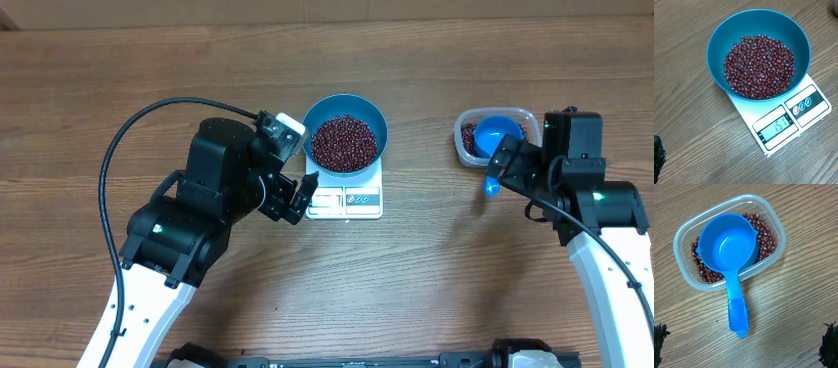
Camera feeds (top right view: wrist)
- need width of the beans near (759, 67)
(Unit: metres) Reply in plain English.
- Maybe 0.129m.
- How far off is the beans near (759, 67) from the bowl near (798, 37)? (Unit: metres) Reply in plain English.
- Estimated: 0.087m.
